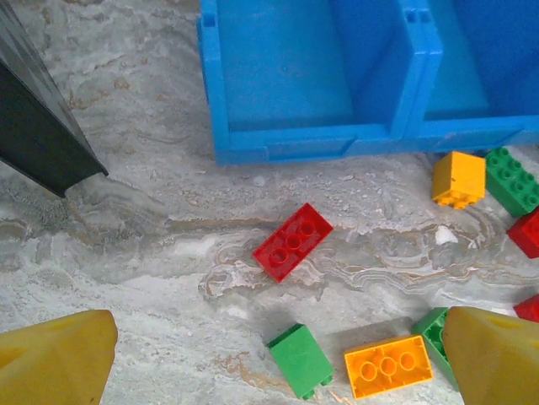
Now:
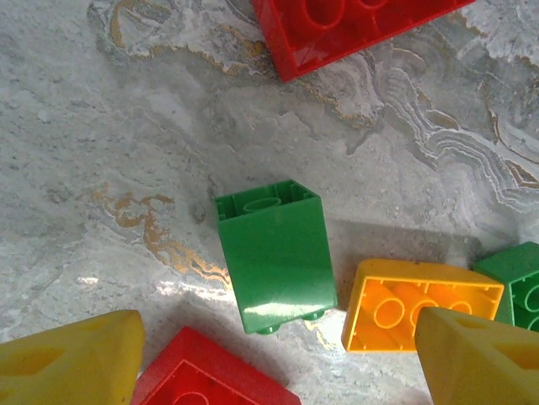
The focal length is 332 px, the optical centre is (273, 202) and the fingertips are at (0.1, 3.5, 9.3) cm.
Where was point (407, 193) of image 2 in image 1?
[355, 308]
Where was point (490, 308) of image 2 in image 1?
[422, 350]
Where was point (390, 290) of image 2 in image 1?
[362, 358]
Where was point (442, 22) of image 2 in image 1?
[332, 232]
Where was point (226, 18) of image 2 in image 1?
[247, 268]
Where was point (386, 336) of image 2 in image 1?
[372, 385]
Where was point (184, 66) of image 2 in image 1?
[237, 293]
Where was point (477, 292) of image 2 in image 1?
[410, 343]
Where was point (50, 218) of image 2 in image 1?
[199, 379]
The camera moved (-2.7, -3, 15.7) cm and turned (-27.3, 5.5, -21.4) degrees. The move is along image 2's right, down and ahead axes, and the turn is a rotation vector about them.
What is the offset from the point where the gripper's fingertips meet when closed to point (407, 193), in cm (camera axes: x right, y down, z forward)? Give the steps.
Same point in image 1: (355, 308)
Lens distortion: small
With the camera's turn undone = (355, 308) rotated by (27.3, -5.5, 21.4) degrees = (306, 164)
Disparity in x = 306 - 407 = -101 px
Pixels from centre = 306 - 273 = 33 px
Depth = (focal length × move right - pixels from centre × move ahead) / disparity = (332 × (-2.7) - 33 × 15.7) / (-101) = (-896.4 - 518.1) / (-101) = -1414.5 / (-101) = 14.0 cm
Right of the camera = (x - centre x) × depth / focal length = (407 - 273) × 14.0 / 332 = 5.7 cm
Down from the camera = (y - centre y) × depth / focal length = (193 - 202) × 14.0 / 332 = -0.4 cm
From the fingertips = (right, down, depth) - fingertips = (5.7, -0.4, 14.0) - (0.1, 3.5, 9.3) = (5.6, -3.9, 4.7) cm
Between the fingers? no
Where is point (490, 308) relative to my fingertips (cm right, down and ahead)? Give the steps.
Same point in image 1: (422, 350)
Lens distortion: small
With the camera's turn undone = (422, 350) rotated by (27.3, -5.5, 21.4) degrees = (344, 216)
Disparity in x = 344 - 490 = -146 px
Pixels from centre = 344 - 273 = 71 px
Depth = (focal length × move right - pixels from centre × move ahead) / disparity = (332 × (-2.7) - 71 × 15.7) / (-146) = (-896.4 - 1114.7) / (-146) = -2011.1 / (-146) = 13.8 cm
Right of the camera ≈ 9.2 cm
Down from the camera ≈ 4.4 cm
From the fingertips = (right, down, depth) - fingertips = (9.2, 4.4, 13.8) - (0.1, 3.5, 9.3) = (9.1, 0.9, 4.5) cm
Between the fingers? no
